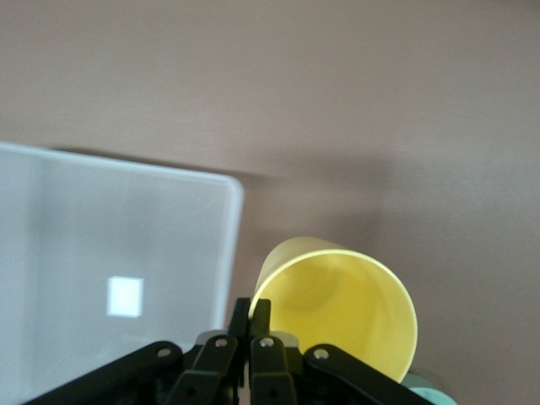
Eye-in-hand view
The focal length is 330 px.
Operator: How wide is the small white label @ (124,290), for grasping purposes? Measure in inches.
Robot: 1.6 in
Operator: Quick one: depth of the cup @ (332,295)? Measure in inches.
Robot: 9.0 in
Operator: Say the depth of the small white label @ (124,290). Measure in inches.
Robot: 14.6 in
